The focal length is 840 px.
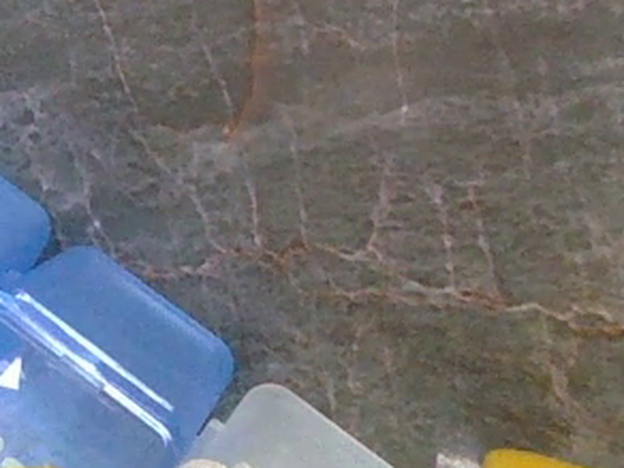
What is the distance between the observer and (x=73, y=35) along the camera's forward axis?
0.10m

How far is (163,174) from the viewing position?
101 mm

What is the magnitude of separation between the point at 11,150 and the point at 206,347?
36 millimetres

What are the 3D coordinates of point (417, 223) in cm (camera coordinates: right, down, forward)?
(1.2, -0.1, 9.6)

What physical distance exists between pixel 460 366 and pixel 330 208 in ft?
0.08

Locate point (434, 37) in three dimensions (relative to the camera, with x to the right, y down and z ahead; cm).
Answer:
(1.3, -2.1, 9.0)

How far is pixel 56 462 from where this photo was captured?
0.294 ft

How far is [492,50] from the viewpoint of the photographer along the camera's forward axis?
0.291ft

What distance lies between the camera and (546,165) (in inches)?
3.58

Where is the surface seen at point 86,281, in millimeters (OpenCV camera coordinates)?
(-27, 6, 99)

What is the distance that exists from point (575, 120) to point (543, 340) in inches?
0.99

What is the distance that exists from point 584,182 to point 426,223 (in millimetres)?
17

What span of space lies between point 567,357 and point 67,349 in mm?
55

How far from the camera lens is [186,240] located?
10.3 cm

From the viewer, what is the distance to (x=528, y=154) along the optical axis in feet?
0.30

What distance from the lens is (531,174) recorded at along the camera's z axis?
0.09 meters

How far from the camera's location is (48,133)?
0.10m
